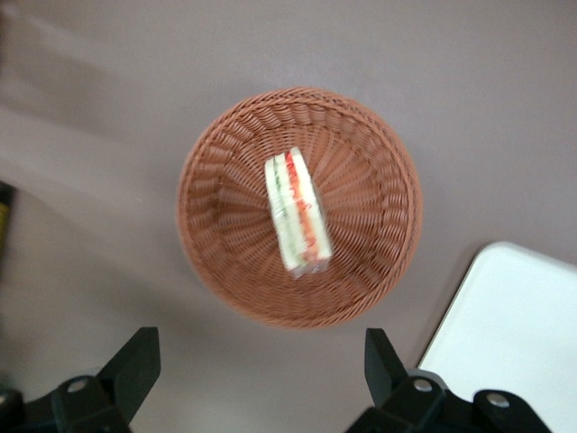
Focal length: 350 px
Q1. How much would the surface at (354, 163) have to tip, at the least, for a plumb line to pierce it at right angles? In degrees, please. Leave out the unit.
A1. 2

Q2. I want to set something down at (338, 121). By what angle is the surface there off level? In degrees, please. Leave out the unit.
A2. 65

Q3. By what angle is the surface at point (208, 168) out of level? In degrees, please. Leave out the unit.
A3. 59

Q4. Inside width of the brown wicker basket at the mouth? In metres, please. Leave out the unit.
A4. 0.27

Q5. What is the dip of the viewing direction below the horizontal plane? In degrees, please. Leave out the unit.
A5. 78

